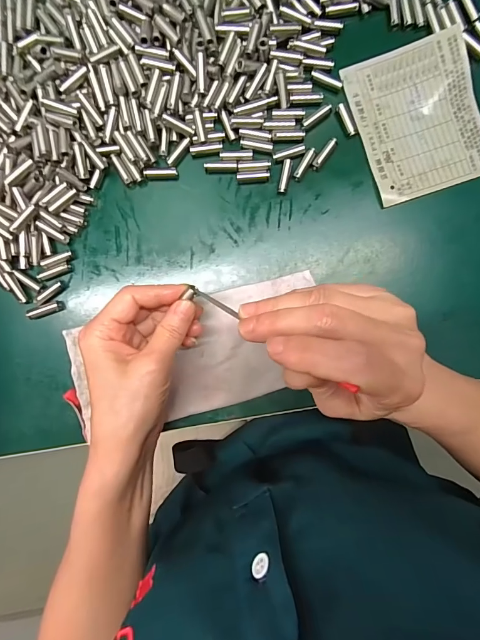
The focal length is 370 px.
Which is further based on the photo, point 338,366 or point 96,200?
point 96,200

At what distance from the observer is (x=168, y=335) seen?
237mm

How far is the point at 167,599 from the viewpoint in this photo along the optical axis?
0.181 meters

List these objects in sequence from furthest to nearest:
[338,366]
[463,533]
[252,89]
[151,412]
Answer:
[252,89], [151,412], [463,533], [338,366]

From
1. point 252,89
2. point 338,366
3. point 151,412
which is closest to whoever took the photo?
point 338,366

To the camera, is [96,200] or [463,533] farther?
[96,200]

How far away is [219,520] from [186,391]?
0.307 ft

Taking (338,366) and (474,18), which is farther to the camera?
(474,18)

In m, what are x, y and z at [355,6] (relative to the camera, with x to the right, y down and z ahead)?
(0.085, -0.231, 0.274)

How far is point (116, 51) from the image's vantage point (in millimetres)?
268

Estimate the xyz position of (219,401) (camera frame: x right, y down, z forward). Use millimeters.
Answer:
(-16, 61, 281)

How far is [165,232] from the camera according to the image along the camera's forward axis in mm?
287

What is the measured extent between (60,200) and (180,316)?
0.434ft

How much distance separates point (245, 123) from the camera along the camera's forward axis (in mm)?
274

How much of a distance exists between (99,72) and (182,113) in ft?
0.208

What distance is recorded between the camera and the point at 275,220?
28.4 cm

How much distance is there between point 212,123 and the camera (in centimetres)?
27.9

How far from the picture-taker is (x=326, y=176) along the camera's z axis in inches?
11.13

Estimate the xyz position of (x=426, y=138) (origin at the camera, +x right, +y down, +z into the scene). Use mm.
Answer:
(141, -137, 280)

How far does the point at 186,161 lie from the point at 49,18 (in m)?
0.142

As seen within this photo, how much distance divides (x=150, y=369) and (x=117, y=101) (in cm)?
19.9

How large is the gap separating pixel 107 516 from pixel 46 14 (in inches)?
14.01

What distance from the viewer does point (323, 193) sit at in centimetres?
28.4
